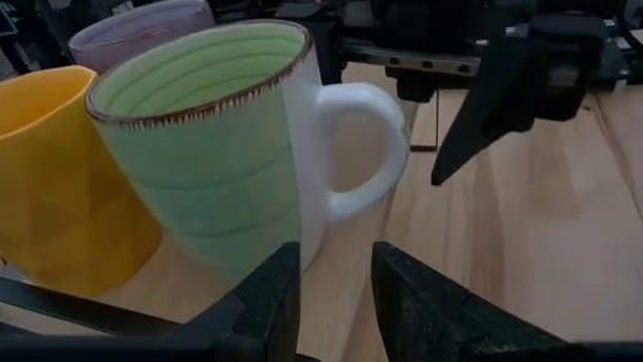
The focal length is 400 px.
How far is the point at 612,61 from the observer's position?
1.782 ft

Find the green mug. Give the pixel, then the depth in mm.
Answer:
(217, 153), 134 mm

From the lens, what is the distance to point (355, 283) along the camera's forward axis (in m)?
0.183

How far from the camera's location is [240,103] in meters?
0.127

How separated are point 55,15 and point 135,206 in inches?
158.12

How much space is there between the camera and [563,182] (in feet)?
1.376

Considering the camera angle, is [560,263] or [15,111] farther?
[560,263]

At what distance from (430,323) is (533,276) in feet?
1.039

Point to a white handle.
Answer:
(359, 141)

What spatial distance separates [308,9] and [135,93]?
0.419 ft

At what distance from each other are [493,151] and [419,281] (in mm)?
440

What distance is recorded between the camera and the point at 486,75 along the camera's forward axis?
0.196m

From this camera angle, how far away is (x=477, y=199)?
1.377 feet

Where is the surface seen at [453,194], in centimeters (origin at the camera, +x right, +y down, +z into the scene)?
(13.9, 1.5, 43.1)

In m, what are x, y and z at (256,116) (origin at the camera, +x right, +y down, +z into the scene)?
(-0.022, -0.021, 0.132)

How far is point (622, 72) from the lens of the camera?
1.707 ft

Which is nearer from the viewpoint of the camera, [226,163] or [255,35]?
[226,163]

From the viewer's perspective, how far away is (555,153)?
0.457m

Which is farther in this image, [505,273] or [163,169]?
[505,273]
